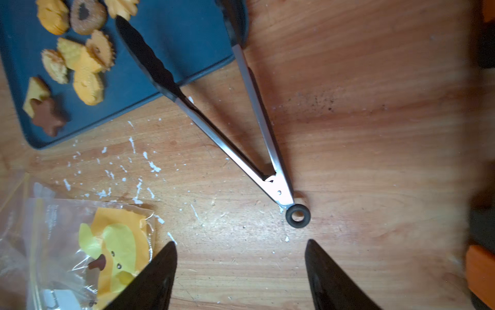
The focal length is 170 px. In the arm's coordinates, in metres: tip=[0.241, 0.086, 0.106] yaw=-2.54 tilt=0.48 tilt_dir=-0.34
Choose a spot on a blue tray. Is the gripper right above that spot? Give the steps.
Blue tray: at (181, 27)
Where the gripper would land: (267, 199)
Error right in the picture ≈ -0.099 m
Error up in the picture ≈ 0.170 m
Picture right, in the arm's axes = (cos(yaw), sin(yaw)) = (cos(-2.54), sin(-2.54)) = (-0.824, -0.566)
Picture up, in the arm's axes = (-sin(yaw), cos(yaw)) = (0.566, -0.824)
Move = error right × picture right + error up × picture up = -0.099 × (-0.824, -0.566) + 0.170 × (0.566, -0.824) = (0.178, -0.084) m
Target = tip + move = (0.241, 0.086) + (0.178, -0.084) = (0.419, 0.002) m
Length of the move = √(0.178² + (-0.084)²) = 0.197 m
Lined up (within 0.02 m)? 0.197 ≥ 0.02, so no
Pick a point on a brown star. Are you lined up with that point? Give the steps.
Brown star: at (47, 118)
Where the gripper would land: (267, 199)
Error right in the picture ≈ -0.313 m
Error up in the picture ≈ 0.079 m
Picture right, in the arm's axes = (cos(yaw), sin(yaw)) = (cos(-2.54), sin(-2.54)) = (-0.824, -0.566)
Picture up, in the arm's axes = (-sin(yaw), cos(yaw)) = (0.566, -0.824)
Move = error right × picture right + error up × picture up = -0.313 × (-0.824, -0.566) + 0.079 × (0.566, -0.824) = (0.303, 0.112) m
Target = tip + move = (0.241, 0.086) + (0.303, 0.112) = (0.544, 0.198) m
Length of the move = √(0.303² + 0.112²) = 0.323 m
Lined up (within 0.02 m)? 0.323 ≥ 0.02, so no
